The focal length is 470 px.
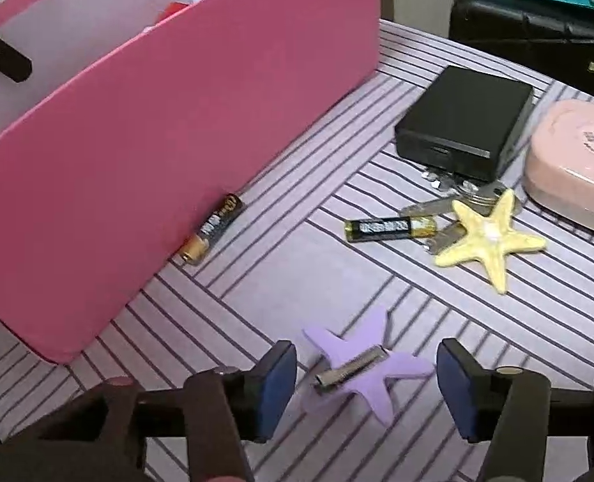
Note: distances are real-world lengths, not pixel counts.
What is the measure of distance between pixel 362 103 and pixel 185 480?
0.798ft

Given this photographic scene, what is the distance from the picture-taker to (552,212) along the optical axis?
223 mm

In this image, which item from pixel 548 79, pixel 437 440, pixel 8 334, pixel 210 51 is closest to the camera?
pixel 437 440

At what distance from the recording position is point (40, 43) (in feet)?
1.01

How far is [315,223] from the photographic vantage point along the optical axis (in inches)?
9.36

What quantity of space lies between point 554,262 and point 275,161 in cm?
16.3

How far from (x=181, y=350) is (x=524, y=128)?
232 millimetres

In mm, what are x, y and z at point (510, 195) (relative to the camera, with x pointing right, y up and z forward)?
(104, 23, 217)

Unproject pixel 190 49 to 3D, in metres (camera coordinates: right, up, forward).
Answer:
(-0.048, 0.082, 0.192)

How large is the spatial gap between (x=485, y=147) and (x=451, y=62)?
12.6 centimetres

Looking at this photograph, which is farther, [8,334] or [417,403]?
[8,334]

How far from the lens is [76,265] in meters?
0.20

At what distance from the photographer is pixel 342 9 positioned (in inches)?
10.09

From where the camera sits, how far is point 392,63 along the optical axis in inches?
12.91

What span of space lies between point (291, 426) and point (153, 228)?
113mm

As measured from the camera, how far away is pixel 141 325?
8.53 inches

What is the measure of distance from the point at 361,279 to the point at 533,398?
13.7cm

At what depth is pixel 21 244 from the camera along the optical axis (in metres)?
0.17

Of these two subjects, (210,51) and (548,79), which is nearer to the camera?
(210,51)

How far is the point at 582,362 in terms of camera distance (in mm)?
169

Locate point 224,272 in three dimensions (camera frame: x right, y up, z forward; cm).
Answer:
(-3.5, -1.5, 22.7)

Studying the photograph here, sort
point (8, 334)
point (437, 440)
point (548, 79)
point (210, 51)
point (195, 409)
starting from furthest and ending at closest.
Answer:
point (548, 79)
point (8, 334)
point (210, 51)
point (437, 440)
point (195, 409)

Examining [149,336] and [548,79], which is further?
[548,79]
